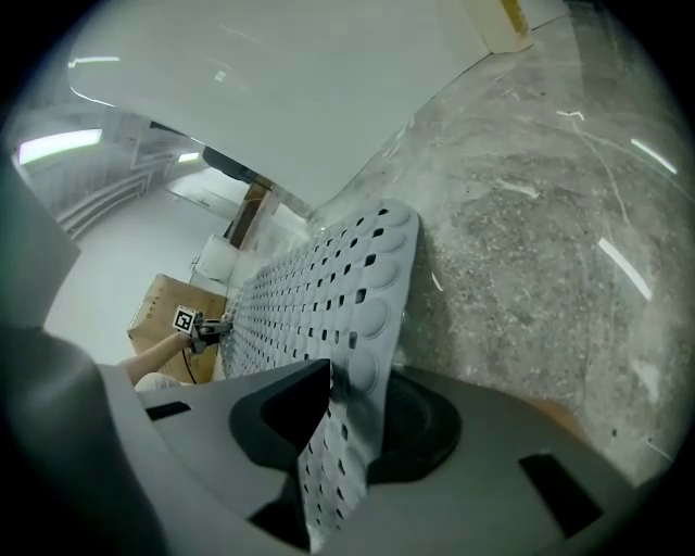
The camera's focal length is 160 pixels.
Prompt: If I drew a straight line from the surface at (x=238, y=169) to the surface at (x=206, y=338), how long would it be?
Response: Roughly 1.620 metres

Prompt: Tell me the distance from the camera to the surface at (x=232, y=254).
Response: Roughly 2.010 metres

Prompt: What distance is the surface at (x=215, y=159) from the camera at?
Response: Roughly 1.086 metres

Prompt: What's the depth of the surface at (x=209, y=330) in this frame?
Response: Roughly 0.460 metres

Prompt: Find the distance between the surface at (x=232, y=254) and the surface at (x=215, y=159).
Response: Roughly 1.265 metres

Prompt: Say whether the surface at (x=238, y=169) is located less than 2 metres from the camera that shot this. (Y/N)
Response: Y

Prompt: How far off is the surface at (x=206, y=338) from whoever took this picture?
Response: Roughly 0.476 metres

